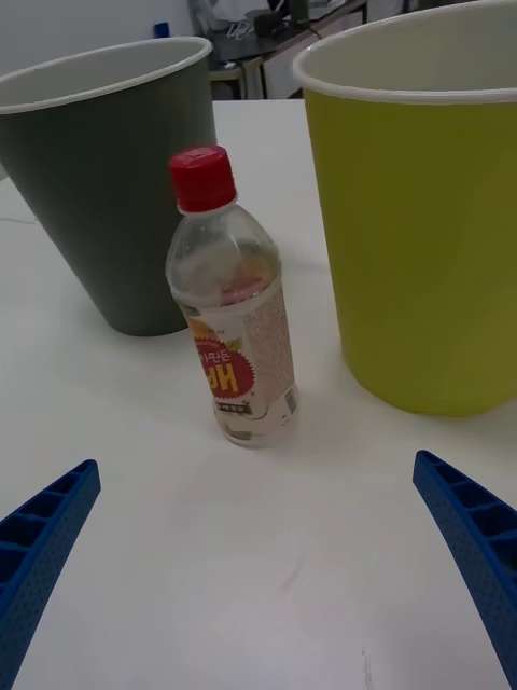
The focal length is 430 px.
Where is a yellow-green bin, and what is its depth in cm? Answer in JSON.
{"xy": [420, 211], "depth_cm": 19.9}
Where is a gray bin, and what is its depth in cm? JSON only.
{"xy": [113, 182], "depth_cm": 31.3}
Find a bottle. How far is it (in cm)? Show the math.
Location: (231, 308)
Opposite edges: (182, 313), (280, 278)
Span in the image = sqrt((280 - 182)^2 + (313 - 278)^2) = 104 px
Actual span ≈ 6.0 cm
Depth = focal length * actual span / span in the image = 430 * 6.0 / 104 = 24.8 cm
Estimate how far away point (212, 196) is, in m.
0.208
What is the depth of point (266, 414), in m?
0.299
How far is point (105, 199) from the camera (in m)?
0.322
